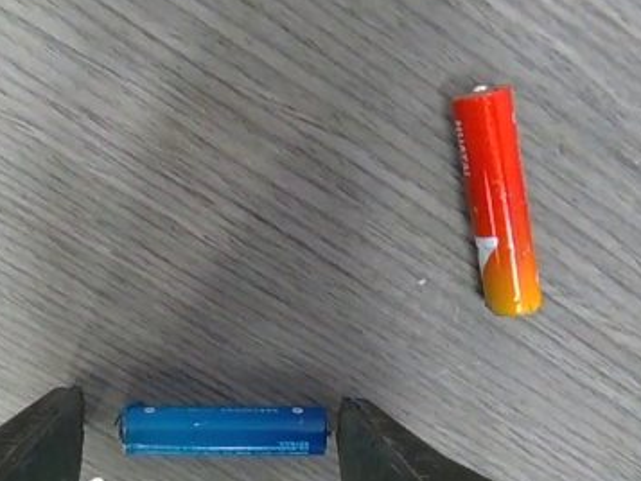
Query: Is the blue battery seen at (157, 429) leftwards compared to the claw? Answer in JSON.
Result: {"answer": true}
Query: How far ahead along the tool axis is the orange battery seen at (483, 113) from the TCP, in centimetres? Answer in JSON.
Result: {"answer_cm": 2.5}
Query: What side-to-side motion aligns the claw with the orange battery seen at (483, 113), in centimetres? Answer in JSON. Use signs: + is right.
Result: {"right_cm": 4.9}
